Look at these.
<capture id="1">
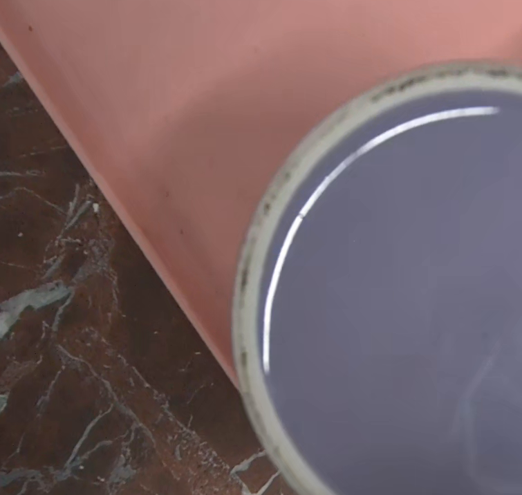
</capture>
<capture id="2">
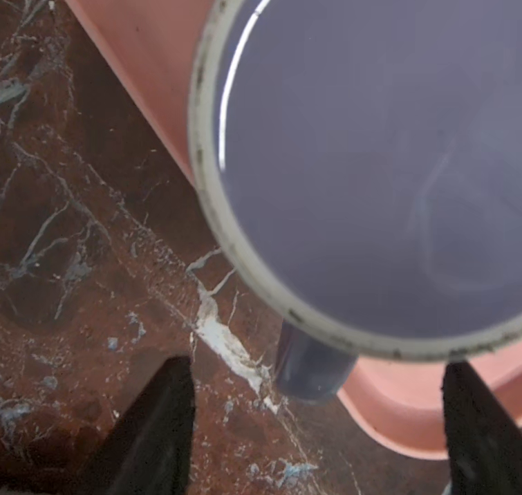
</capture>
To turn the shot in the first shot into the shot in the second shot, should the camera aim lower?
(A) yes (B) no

(A)

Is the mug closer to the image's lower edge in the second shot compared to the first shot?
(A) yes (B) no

(B)

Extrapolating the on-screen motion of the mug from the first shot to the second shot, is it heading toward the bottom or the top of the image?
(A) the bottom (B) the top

(B)

